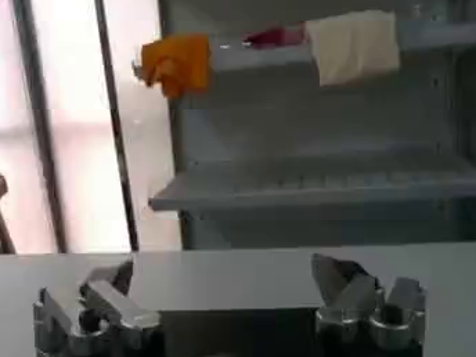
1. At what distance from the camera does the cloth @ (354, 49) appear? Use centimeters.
108.0
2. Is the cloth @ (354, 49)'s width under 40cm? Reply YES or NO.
YES
